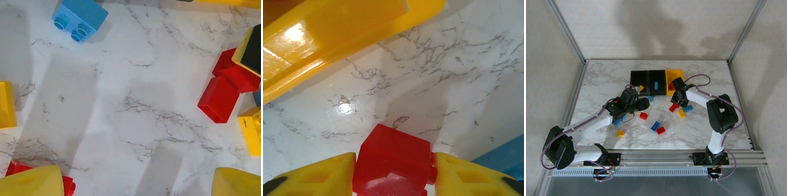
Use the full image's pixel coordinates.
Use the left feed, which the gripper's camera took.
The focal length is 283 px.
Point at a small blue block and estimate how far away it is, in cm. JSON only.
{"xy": [80, 13], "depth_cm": 20.4}
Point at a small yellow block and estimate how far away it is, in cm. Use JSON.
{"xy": [259, 130], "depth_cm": 30.4}
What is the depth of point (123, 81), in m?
0.251
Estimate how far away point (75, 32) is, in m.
0.221
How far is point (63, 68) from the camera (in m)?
0.226
